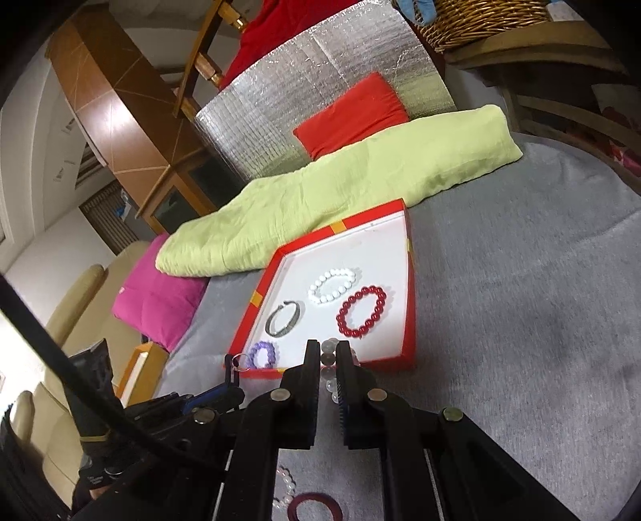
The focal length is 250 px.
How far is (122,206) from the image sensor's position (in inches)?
125.42

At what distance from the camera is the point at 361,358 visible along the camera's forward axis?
23.5 cm

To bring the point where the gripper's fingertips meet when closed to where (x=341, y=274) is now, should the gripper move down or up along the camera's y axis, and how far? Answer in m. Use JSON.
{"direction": "up", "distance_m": 0.048}

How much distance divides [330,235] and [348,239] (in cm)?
4.2

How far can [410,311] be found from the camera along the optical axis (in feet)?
0.73

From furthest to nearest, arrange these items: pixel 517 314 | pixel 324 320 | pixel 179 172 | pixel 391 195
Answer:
pixel 179 172 → pixel 391 195 → pixel 324 320 → pixel 517 314

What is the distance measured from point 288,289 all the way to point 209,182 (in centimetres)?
86.9

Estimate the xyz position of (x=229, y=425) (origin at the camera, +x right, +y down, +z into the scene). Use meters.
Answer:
(-0.031, 0.047, 0.067)

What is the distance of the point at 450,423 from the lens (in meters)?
0.06

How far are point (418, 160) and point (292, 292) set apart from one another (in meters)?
0.30

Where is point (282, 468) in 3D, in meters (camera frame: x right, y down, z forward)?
(-0.042, 0.182, 0.188)

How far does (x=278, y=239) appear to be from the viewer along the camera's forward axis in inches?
18.84

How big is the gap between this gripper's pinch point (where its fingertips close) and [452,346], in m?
0.13

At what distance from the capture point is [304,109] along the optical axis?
793 millimetres

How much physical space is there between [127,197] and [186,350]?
4.35 metres

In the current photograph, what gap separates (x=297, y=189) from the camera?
48.8 centimetres

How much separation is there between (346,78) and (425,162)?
0.66 metres

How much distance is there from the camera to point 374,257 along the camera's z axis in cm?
33.6

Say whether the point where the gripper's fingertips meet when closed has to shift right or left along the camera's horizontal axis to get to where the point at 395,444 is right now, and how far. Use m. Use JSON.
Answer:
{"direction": "right", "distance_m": 0.018}

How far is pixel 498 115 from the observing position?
25.5 cm

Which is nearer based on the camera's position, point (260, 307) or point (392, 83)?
point (260, 307)

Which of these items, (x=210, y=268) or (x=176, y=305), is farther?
(x=176, y=305)

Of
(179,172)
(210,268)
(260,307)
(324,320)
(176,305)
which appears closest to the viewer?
(324,320)

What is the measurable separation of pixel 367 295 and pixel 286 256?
24.7 cm

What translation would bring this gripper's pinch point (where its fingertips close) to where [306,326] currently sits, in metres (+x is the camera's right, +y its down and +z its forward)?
(-0.025, 0.021, 0.188)

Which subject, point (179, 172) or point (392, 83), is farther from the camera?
point (179, 172)

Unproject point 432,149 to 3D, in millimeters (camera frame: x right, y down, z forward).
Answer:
(177, -217, 333)
